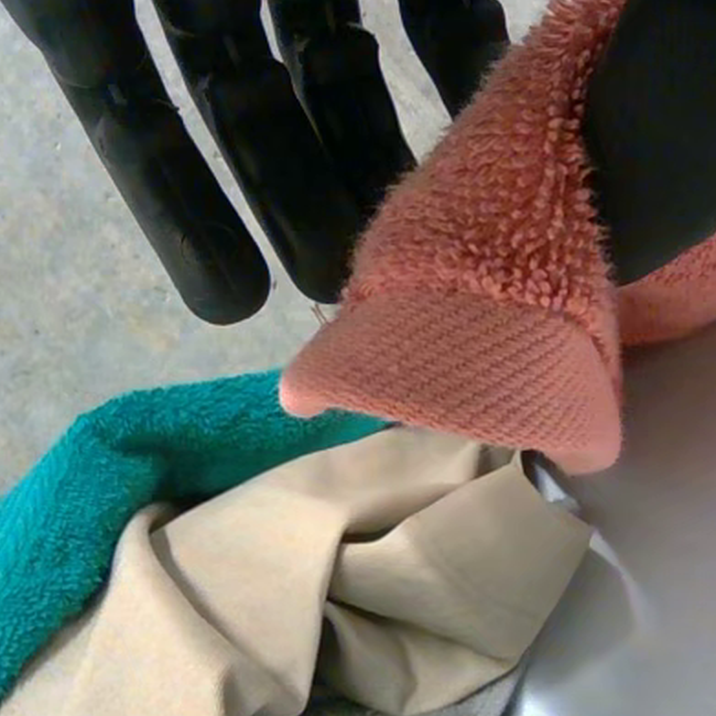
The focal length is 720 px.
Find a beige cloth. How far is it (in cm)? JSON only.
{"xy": [396, 564], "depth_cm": 19.8}
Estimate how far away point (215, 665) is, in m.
0.161
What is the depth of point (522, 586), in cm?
20.7
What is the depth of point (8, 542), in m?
0.203
